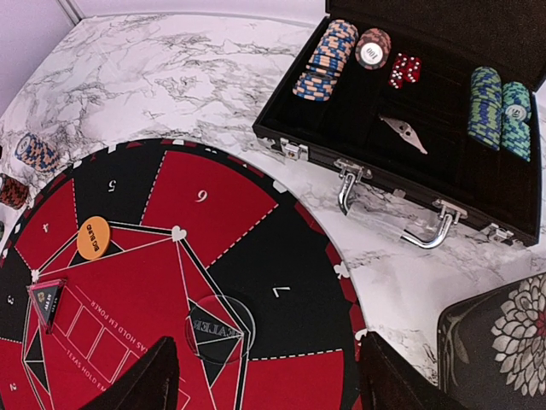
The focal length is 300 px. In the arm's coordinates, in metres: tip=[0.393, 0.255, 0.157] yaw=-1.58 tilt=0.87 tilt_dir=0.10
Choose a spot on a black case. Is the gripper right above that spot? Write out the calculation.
Black case: at (488, 187)
Where the gripper would land: (289, 336)
Error right in the picture ≈ 0.197 m
Error up in the picture ≈ 0.112 m
Picture right, in the arm's axes = (cos(yaw), sin(yaw)) = (cos(-1.58), sin(-1.58)) = (-0.009, -1.000)
Picture up, in the arm's axes = (-sin(yaw), cos(yaw)) = (1.000, -0.009)
Move = error right · picture right + error up · picture up = 0.197 · (-0.009, -1.000) + 0.112 · (1.000, -0.009) = (0.110, -0.198) m
New position = tip + move = (0.393, 0.255) + (0.110, -0.198) = (0.503, 0.057) m
Length of the move = √(0.110² + (-0.198)²) = 0.227 m
Lined up (within 0.02 m)? 0.227 ≥ 0.02, so no
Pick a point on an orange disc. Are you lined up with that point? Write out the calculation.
Orange disc: at (94, 235)
Where the gripper would land: (289, 336)
Error right in the picture ≈ -0.207 m
Error up in the picture ≈ 0.092 m
Picture right, in the arm's axes = (cos(yaw), sin(yaw)) = (cos(-1.58), sin(-1.58)) = (-0.009, -1.000)
Picture up, in the arm's axes = (-sin(yaw), cos(yaw)) = (1.000, -0.009)
Move = error right · picture right + error up · picture up = -0.207 · (-0.009, -1.000) + 0.092 · (1.000, -0.009) = (0.094, 0.206) m
New position = tip + move = (0.393, 0.255) + (0.094, 0.206) = (0.487, 0.461) m
Length of the move = √(0.094² + 0.206²) = 0.226 m
Lined up (within 0.02 m)? 0.226 ≥ 0.02, so no
